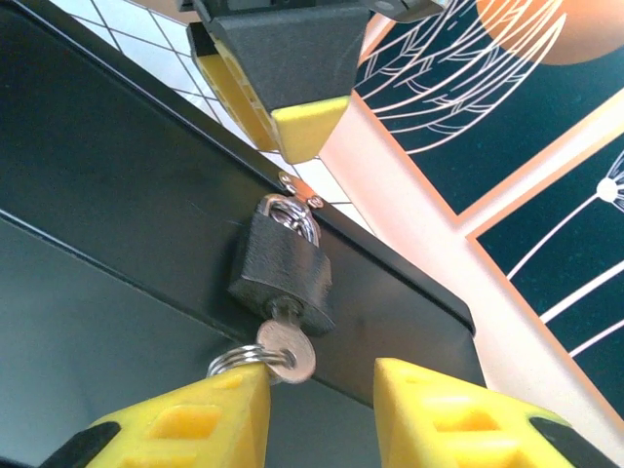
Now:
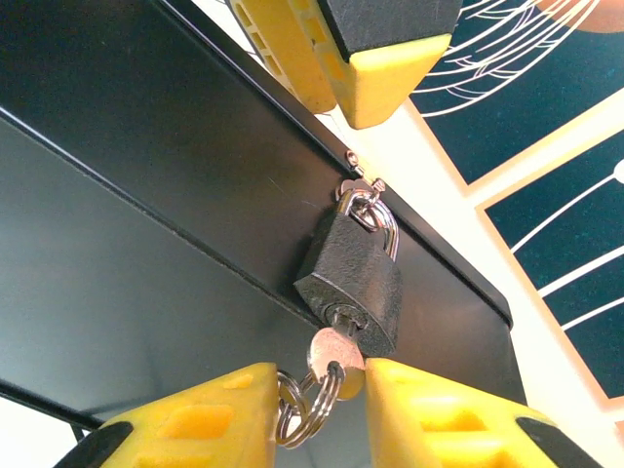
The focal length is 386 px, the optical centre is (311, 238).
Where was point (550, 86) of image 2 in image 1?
[523, 116]
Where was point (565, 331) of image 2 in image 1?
[574, 358]
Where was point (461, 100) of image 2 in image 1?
[442, 136]
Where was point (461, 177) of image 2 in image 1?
[450, 209]
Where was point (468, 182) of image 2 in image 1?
[457, 213]
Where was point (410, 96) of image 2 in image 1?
[392, 135]
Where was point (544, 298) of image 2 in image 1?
[547, 324]
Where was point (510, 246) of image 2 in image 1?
[505, 272]
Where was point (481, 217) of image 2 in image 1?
[473, 246]
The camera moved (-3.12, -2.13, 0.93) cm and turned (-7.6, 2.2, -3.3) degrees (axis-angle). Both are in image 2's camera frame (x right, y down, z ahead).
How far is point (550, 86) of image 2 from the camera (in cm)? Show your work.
Same point in image 1: (523, 116)
Lens distortion: small
With the camera's turn undone = (523, 116) rotated by (7.6, -2.2, 3.3) degrees = (522, 73)
Parallax in x = 522 - 550 = -28 px
Pixels from centre = 522 - 311 = 211 px
Depth = (focal length · move right - pixels from centre · move ahead) / parallax = (386 · (-3.12) - 211 · 0.93) / (-28) = (-1204.32 - 196.23) / (-28) = -1400.55 / (-28) = 50.0 cm
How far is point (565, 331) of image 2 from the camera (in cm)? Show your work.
Same point in image 1: (574, 358)
Lens distortion: small
With the camera's turn undone = (574, 358) rotated by (7.6, -2.2, 3.3) degrees = (539, 315)
Parallax in x = 539 - 565 = -26 px
Pixels from centre = 539 - 311 = 228 px
Depth = (focal length · move right - pixels from centre · move ahead) / parallax = (386 · (-3.12) - 228 · 0.93) / (-26) = (-1204.32 - 212.04) / (-26) = -1416.36 / (-26) = 54.5 cm
